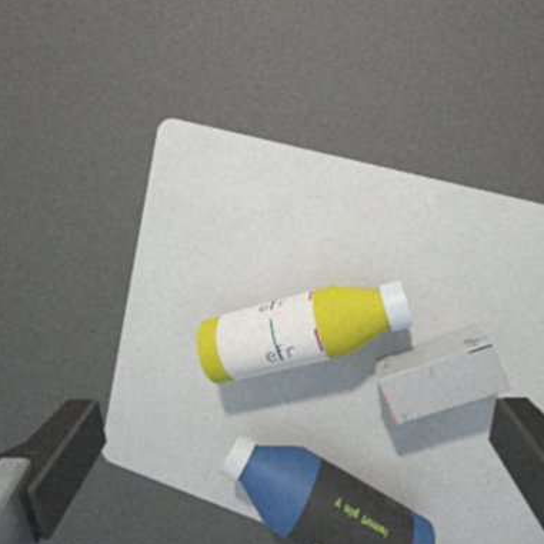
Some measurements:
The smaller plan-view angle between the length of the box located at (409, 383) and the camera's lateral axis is 25°.
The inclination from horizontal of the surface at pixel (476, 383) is 0°.
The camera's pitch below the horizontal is 73°.
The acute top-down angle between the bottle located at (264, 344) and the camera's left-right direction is 18°.
